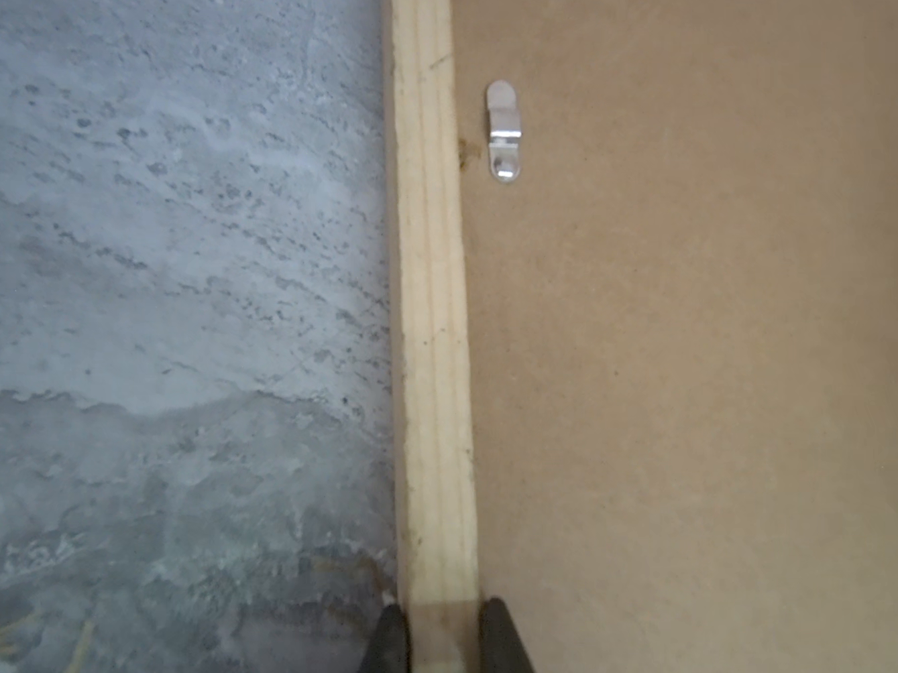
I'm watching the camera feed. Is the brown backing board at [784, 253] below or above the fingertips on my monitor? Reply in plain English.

In the image, the brown backing board at [784, 253] is above the fingertips.

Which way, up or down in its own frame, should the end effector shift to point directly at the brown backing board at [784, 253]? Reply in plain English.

In the gripper frame, pointing straight at the brown backing board at [784, 253] requires the gripper to move up.

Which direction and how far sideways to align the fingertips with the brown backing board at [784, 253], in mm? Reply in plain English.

Taken left-right from the claw, the brown backing board at [784, 253] is located 97 millimeters to the right.

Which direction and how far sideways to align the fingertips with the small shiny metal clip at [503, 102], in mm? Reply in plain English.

Taken left-right from the claw, the small shiny metal clip at [503, 102] is located 17 millimeters to the right.

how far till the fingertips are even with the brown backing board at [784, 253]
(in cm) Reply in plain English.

The gripper's remaining advance to be level with the brown backing board at [784, 253] is 6.4 centimeters.

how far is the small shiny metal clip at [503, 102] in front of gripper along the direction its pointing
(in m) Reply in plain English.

The forward offset of the small shiny metal clip at [503, 102] from the gripper's fingertips along the gripper's axis is 0.068 meters.

